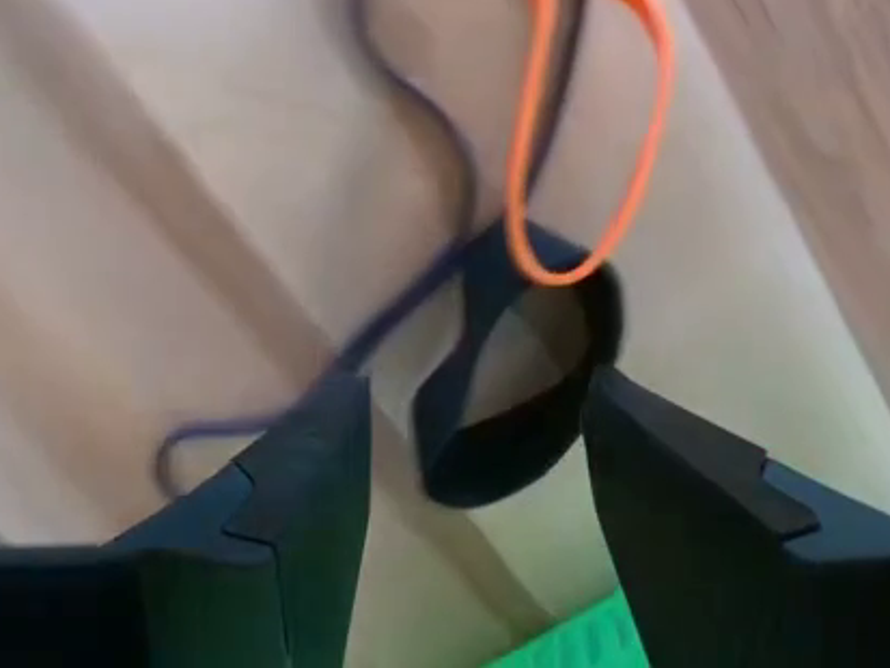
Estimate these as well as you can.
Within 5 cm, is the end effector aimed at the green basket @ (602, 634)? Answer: no
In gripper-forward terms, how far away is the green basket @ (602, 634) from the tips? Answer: 0.019 m
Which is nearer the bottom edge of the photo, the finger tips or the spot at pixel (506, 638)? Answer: the spot at pixel (506, 638)
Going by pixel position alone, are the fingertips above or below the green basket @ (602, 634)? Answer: above
